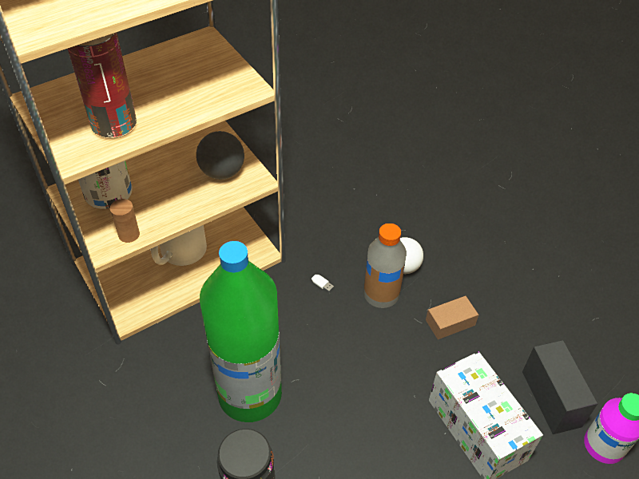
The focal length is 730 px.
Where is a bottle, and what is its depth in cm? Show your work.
Pixel: (385, 267)
Endpoints: (367, 263), (403, 268)
Size in pixels = sqrt((403 - 367)^2 + (268 - 263)^2) = 36 px
Physical size ≈ 5.2 cm
Depth = focal length * physical size / size in pixels = 730 * 5.2 / 36 = 105.4 cm
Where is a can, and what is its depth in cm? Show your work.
Pixel: (104, 86)
Endpoints: (82, 95), (127, 81)
Size in pixels = sqrt((127 - 82)^2 + (95 - 81)^2) = 47 px
Physical size ≈ 5.1 cm
Depth = focal length * physical size / size in pixels = 730 * 5.1 / 47 = 79.2 cm
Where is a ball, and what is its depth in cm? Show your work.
Pixel: (220, 155)
Endpoints: (203, 138), (237, 172)
Size in pixels = sqrt((237 - 203)^2 + (172 - 138)^2) = 48 px
Physical size ≈ 6.4 cm
Depth = focal length * physical size / size in pixels = 730 * 6.4 / 48 = 97.3 cm
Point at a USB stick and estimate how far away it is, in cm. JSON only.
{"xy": [322, 283], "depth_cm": 112.2}
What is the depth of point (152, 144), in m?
0.84
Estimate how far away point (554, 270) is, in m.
1.15
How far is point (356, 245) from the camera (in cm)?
118.0
